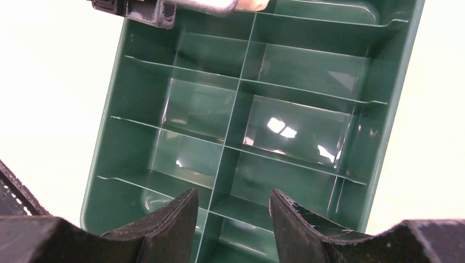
Query: Is the green tray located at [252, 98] located on the left relative to the gripper in this image?
Result: no
Query: What is the remaining forward travel for the fingers to reach the green tray?
Result: That'd be 138 mm.
